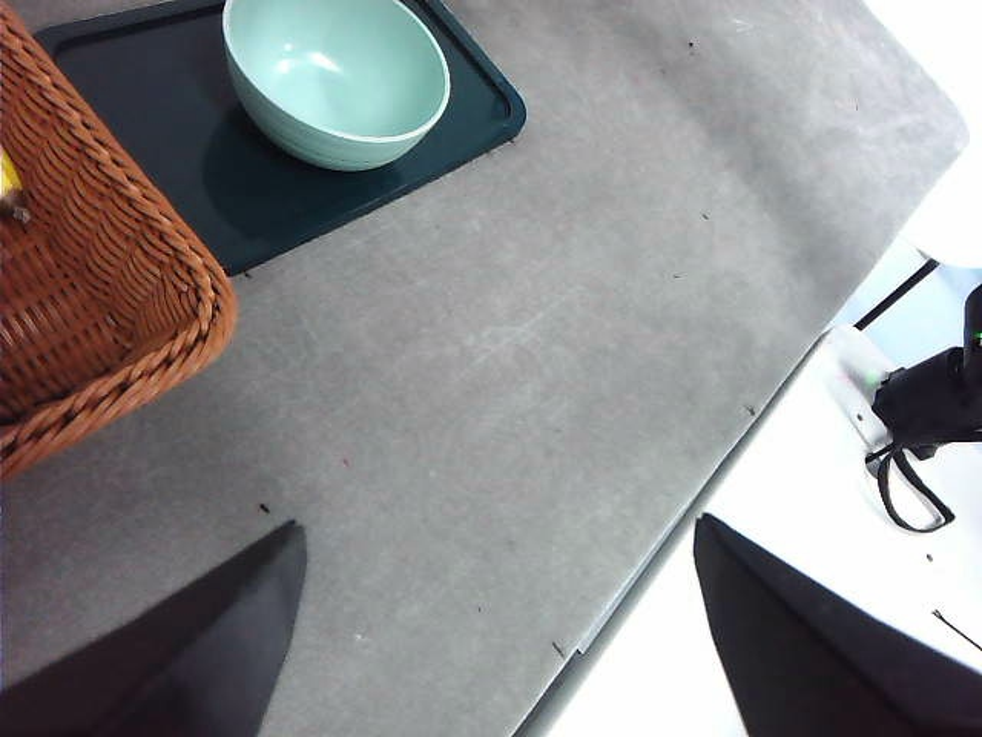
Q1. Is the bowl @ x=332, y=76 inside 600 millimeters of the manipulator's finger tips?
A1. yes

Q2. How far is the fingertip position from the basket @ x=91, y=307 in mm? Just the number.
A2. 272

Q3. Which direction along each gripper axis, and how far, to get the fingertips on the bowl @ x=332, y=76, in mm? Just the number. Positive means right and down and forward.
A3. (-106, -90, 362)

